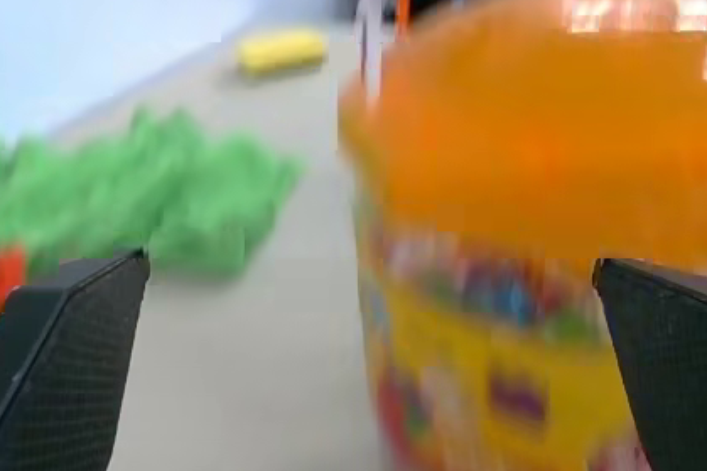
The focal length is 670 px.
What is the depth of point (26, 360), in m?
0.064
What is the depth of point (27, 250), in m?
0.446
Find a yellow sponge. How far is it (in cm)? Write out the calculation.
Position in the image: (267, 53)
Edges: (238, 59), (325, 44)
Span in pixels = √((325 − 238)² + (59 − 44)²) = 88 px
Real span ≈ 10.4 cm
Depth = focal length × real span ÷ span in pixels = 670 × 10.4 ÷ 88 = 79.2 cm
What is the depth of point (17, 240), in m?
0.457
